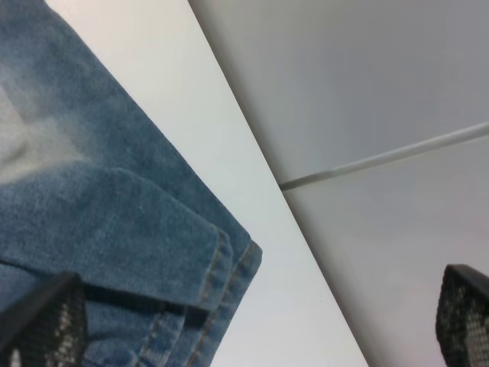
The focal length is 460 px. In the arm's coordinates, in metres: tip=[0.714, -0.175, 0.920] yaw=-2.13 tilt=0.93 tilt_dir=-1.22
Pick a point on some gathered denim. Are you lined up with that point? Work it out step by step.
Gathered denim: at (102, 202)
Going straight down, the gripper lands at: (53, 317)
Gap right in the picture ≈ 0.012 m
Gap up in the picture ≈ 0.057 m
Picture right, in the arm's axes = (cos(yaw), sin(yaw)) = (cos(-2.13), sin(-2.13)) = (-0.531, -0.848)
Picture up, in the arm's axes = (-sin(yaw), cos(yaw)) = (0.848, -0.531)
Move = gap right · picture right + gap up · picture up = 0.012 · (-0.531, -0.848) + 0.057 · (0.848, -0.531) = (0.042, -0.040) m
Target = tip + move = (0.714, -0.175) + (0.042, -0.040) = (0.756, -0.215) m
Length of the move = √(0.042² + (-0.040)²) = 0.058 m
Lined up (within 0.02 m)? 0.058 ≥ 0.02, so no
